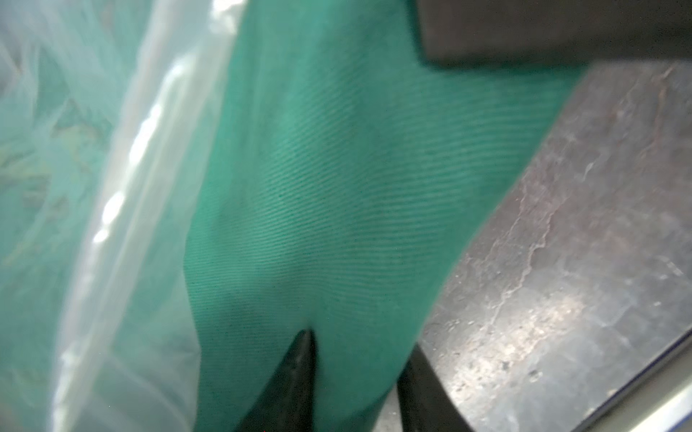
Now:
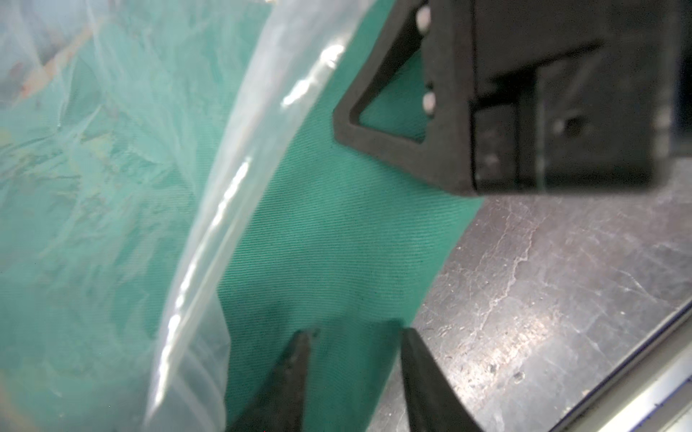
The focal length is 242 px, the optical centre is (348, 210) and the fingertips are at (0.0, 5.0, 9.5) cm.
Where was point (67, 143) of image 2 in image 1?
[39, 140]
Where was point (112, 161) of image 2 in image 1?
[82, 156]
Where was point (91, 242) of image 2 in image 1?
[58, 244]
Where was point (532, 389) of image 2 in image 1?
[549, 388]
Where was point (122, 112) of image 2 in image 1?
[85, 102]
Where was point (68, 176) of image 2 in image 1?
[38, 175]
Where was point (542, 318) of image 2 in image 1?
[561, 311]
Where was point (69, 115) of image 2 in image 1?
[41, 110]
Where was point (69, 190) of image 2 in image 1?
[38, 191]
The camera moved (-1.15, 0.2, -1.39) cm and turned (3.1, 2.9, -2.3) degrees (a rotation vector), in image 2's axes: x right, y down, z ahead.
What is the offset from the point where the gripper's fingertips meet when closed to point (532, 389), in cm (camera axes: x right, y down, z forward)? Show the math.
Match in image 1: (549, 388)
Lens distortion: small
Corrected for the turn = (549, 388) rotated by (-3.1, -2.9, 2.3) degrees = (530, 409)
Parallax in y = 409 - 389 = 20 px
Pixels from centre = 409 - 210 = 199 px
Depth = (focal length * move down - pixels from centre * move ahead) / parallax = (242 * 0.2 - 199 * (-1.39)) / 20 = (48.4 - (-276.61)) / 20 = 325.01 / 20 = 16.3 cm
Right of the camera: about 12.4 cm
Down from the camera: about 11.4 cm
Offset = (right, down, depth) - fingertips = (12.4, 11.4, 16.3) - (0.0, 5.0, 9.5) = (12.4, 6.4, 6.8) cm
Between the fingers? no
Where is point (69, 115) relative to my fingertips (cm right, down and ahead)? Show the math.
Match in image 1: (41, 110)
Lens distortion: small
Corrected for the turn = (41, 110) rotated by (-3.1, -2.9, 2.3) degrees = (19, 106)
Parallax in x = 19 - 69 = -50 px
Pixels from centre = 19 - 348 = -329 px
Depth = (focal length * move right - pixels from centre * move ahead) / parallax = (242 * (-1.15) - (-329) * (-1.39)) / (-50) = (-278.3 - 457.31) / (-50) = -735.61 / (-50) = 14.7 cm
Right of the camera: about -17.0 cm
Down from the camera: about -5.4 cm
Offset = (right, down, depth) - fingertips = (-17.0, -5.4, 14.7) - (0.0, 5.0, 9.5) = (-17.0, -10.4, 5.2) cm
Between the fingers? no
